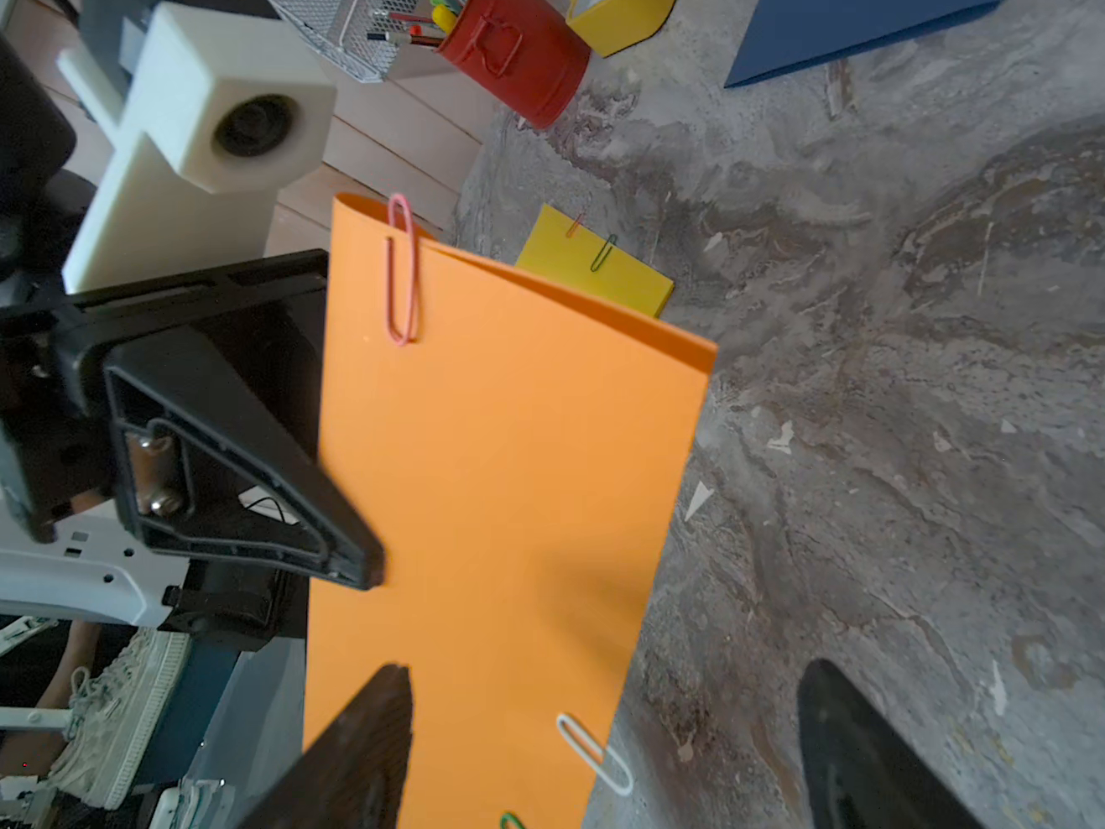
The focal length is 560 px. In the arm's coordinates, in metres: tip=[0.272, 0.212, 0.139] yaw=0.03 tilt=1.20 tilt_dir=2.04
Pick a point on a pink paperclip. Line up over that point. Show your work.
Pink paperclip: at (403, 274)
Spot straight below the gripper: (932, 717)
Gap right in the picture ≈ -0.016 m
Gap up in the picture ≈ 0.071 m
Picture right, in the arm's axes = (cos(yaw), sin(yaw)) = (cos(0.03), sin(0.03)) = (1.000, 0.030)
Picture up, in the arm's axes = (-sin(yaw), cos(yaw)) = (-0.030, 1.000)
Move = gap right · picture right + gap up · picture up = -0.016 · (1.000, 0.030) + 0.071 · (-0.030, 1.000) = (-0.018, 0.071) m
Goal = tip + move = (0.272, 0.212) + (-0.018, 0.071) = (0.254, 0.283) m
Distance to move = √((-0.018)² + 0.071²) = 0.073 m
Lined up before the move (within 0.02 m)? 0.073 ≥ 0.02, so no
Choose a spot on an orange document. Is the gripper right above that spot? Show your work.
Orange document: at (499, 488)
Spot straight below the gripper: (932, 717)
Gap right in the picture ≈ -0.021 m
Gap up in the picture ≈ 0.037 m
Picture right, in the arm's axes = (cos(yaw), sin(yaw)) = (cos(0.03), sin(0.03)) = (1.000, 0.030)
Picture up, in the arm's axes = (-sin(yaw), cos(yaw)) = (-0.030, 1.000)
Move = gap right · picture right + gap up · picture up = -0.021 · (1.000, 0.030) + 0.037 · (-0.030, 1.000) = (-0.022, 0.036) m
Goal = tip + move = (0.272, 0.212) + (-0.022, 0.036) = (0.250, 0.248) m
Distance to move = √((-0.022)² + 0.036²) = 0.042 m
Lined up (within 0.02 m)? 0.042 ≥ 0.02, so no
